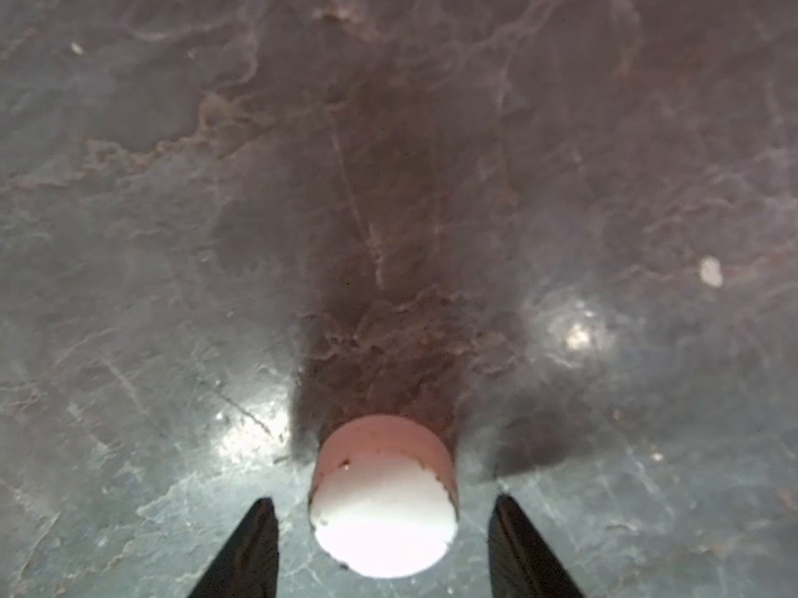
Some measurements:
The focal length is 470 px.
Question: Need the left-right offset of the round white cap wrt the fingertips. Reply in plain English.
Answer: Should be 0.2 cm right.

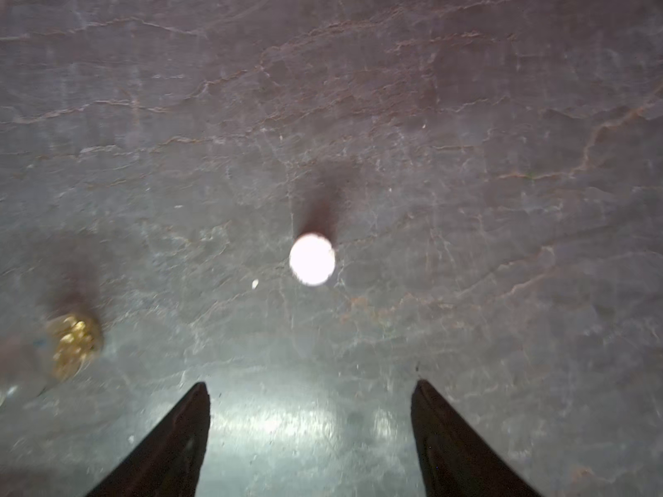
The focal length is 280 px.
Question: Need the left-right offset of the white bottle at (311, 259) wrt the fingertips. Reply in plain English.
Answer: Should be 0.5 cm right.

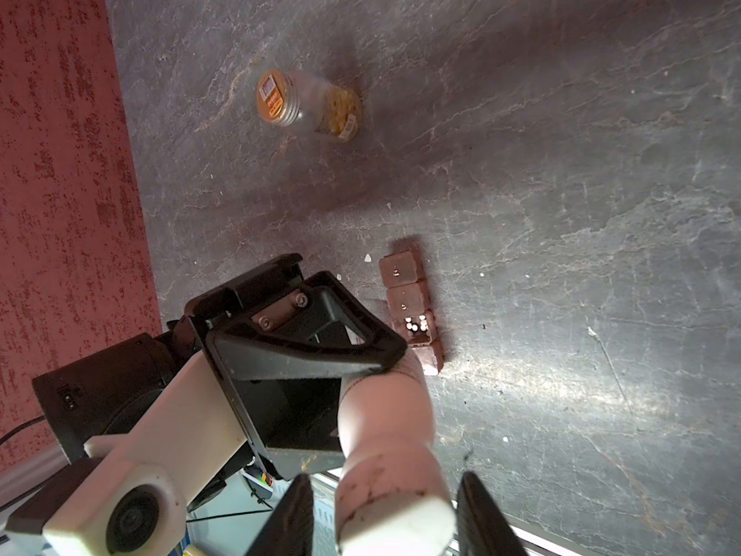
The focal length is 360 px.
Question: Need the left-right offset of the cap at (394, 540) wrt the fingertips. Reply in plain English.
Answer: Should be 0.5 cm right.

